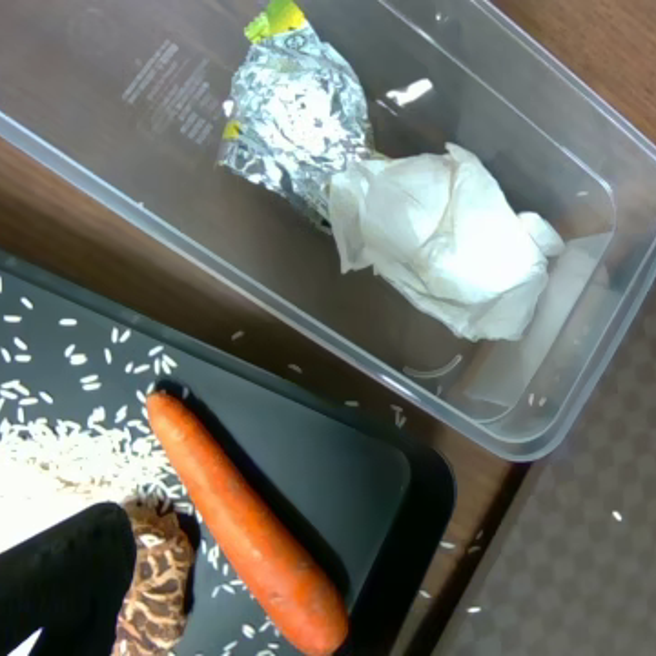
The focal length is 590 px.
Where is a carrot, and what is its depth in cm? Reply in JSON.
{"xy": [294, 591], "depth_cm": 25.2}
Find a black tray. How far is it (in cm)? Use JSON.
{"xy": [317, 456], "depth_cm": 28.3}
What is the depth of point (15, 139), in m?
0.189
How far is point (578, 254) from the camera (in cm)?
27.3
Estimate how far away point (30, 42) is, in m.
0.255
